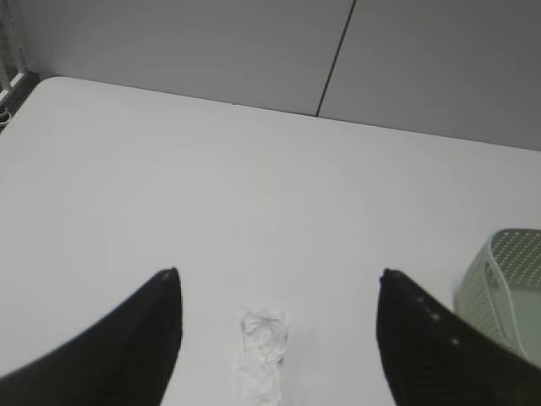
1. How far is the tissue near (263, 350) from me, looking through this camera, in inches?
13.9 in.
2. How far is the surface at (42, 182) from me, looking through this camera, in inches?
17.9 in.
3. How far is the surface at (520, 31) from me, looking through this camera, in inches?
20.0 in.
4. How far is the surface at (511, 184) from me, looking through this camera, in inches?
23.2 in.
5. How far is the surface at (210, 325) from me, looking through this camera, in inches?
15.1 in.
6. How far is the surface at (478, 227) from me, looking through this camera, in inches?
20.6 in.
